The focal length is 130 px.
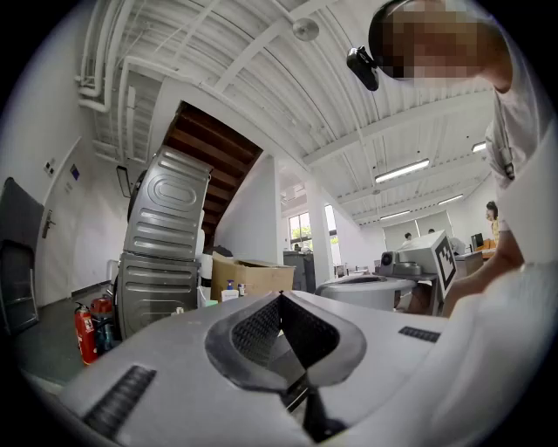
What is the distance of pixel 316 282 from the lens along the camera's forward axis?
1.90m

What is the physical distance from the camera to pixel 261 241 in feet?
5.35

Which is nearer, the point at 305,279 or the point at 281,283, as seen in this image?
the point at 281,283

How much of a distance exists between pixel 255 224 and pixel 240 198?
2.403 ft

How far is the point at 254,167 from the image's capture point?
2.15m

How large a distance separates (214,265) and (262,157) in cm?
177.6

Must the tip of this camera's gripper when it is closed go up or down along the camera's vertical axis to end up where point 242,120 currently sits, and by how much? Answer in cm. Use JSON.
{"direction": "up", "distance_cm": 128.6}

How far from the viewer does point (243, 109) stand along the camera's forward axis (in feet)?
3.96

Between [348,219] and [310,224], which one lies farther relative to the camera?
[348,219]

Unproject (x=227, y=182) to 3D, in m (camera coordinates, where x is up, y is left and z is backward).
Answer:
(0.664, 0.869, -2.030)

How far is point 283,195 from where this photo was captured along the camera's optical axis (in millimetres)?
3624

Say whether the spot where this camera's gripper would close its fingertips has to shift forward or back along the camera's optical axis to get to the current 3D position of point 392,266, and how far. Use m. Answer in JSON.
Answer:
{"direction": "forward", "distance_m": 0.030}

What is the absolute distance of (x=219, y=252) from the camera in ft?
5.55

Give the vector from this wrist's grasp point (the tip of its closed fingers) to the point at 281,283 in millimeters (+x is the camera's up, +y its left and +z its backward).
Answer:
(-446, -3, -923)

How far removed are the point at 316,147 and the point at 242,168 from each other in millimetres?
1323

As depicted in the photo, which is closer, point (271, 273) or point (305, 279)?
point (271, 273)

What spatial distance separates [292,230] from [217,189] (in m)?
2.92

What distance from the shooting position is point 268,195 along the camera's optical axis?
1.76 m

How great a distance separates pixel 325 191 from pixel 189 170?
8.882 feet

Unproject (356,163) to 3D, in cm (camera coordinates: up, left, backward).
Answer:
(125.3, -160.5, -240.5)

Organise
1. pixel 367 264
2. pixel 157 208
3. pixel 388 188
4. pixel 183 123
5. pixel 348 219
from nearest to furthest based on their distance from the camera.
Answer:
pixel 157 208, pixel 183 123, pixel 388 188, pixel 348 219, pixel 367 264

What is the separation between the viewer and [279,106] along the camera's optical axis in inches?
54.93

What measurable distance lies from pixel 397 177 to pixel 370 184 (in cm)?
76.1

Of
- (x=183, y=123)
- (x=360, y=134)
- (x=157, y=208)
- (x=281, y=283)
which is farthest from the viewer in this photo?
(x=360, y=134)

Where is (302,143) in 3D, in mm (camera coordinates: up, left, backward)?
(1347, -376, -2010)

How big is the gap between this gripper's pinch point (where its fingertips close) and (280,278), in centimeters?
100.0

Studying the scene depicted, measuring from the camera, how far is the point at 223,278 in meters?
0.93
